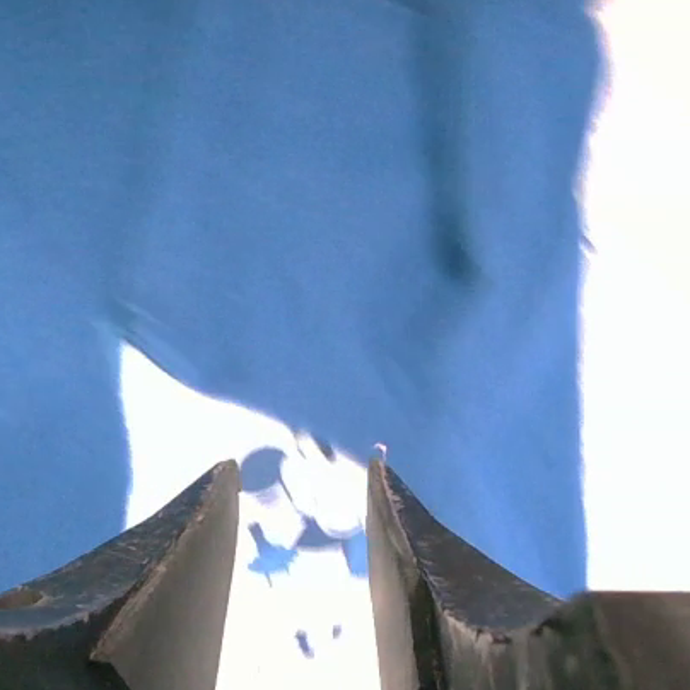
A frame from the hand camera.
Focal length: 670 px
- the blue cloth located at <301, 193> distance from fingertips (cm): 14.5
